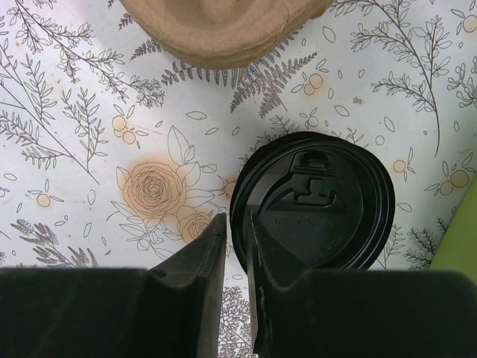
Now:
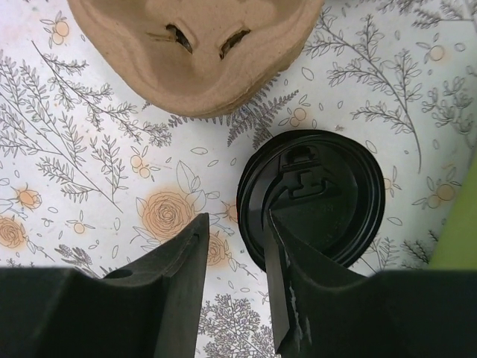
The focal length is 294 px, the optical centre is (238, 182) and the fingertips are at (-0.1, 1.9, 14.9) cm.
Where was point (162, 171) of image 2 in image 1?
[150, 136]
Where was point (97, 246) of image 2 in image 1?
[65, 223]
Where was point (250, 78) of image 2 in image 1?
[287, 13]
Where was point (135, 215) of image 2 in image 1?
[114, 188]
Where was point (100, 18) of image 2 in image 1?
out of view
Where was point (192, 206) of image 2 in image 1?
[184, 180]
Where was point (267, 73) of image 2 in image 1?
[305, 12]
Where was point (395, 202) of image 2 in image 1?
[407, 187]
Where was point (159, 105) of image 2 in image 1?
[165, 39]
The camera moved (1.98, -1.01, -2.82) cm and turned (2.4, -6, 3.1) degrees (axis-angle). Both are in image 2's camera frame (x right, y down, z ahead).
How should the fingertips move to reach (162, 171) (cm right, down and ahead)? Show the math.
In image 1: (150, 136)
Lens distortion: small
With the camera's turn undone = (150, 136) rotated by (-2.4, 6, -3.1) degrees = (181, 153)
Disparity in x = 181 - 162 = 19 px
Pixels from centre = 181 - 238 = -57 px
Depth = (focal length · move right - pixels from centre · move ahead) / disparity = (294 · 1.98 - (-57) · (-2.82)) / 19 = (582.12 - 160.74) / 19 = 421.38 / 19 = 22.2 cm
Right of the camera = (x - centre x) · depth / focal length = (162 - 238) · 22.2 / 294 = -5.7 cm
Down from the camera = (y - centre y) · depth / focal length = (171 - 182) · 22.2 / 294 = -0.8 cm
Offset = (right, down, depth) - fingertips = (-5.7, -0.8, 22.2) - (-0.1, 1.9, 14.9) = (-5.6, -2.7, 7.3) cm
Between the fingers? no
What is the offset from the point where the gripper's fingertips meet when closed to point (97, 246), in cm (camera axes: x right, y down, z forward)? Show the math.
In image 1: (65, 223)
Lens distortion: small
With the camera's turn undone = (65, 223) rotated by (-2.4, 6, -3.1) degrees = (106, 241)
Disparity in x = 106 - 97 = 9 px, too small to triangulate
Depth by eye ≈ 24.0 cm
Right of the camera ≈ -11.7 cm
Down from the camera ≈ 5.3 cm
Offset = (right, down, depth) - fingertips = (-11.7, 5.3, 24.0) - (-0.1, 1.9, 14.9) = (-11.6, 3.4, 9.1) cm
Between the fingers? no
